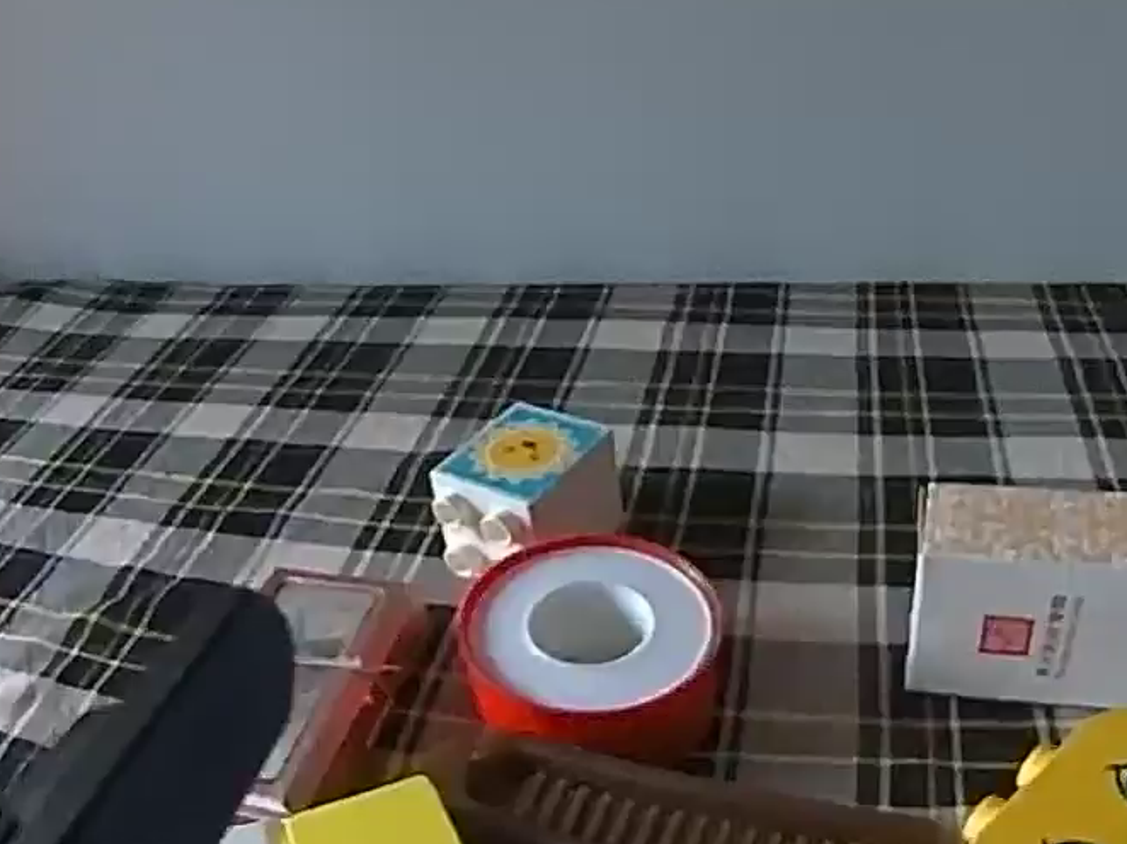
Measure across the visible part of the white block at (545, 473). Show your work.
True size: about 4.7 cm
Opposite edges: (435, 508), (614, 452)
Apparent size = sqrt((614 - 435)^2 + (508 - 452)^2) = 188 px
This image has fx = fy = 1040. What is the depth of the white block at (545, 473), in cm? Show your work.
Depth = focal length * true size / apparent size = 1040 * 4.7 / 188 = 26.0 cm
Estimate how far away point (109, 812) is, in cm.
6.5
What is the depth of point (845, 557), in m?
0.26
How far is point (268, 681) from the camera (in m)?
0.09
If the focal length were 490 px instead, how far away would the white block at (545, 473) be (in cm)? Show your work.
Depth = focal length * true size / apparent size = 490 * 4.7 / 188 = 12.2 cm
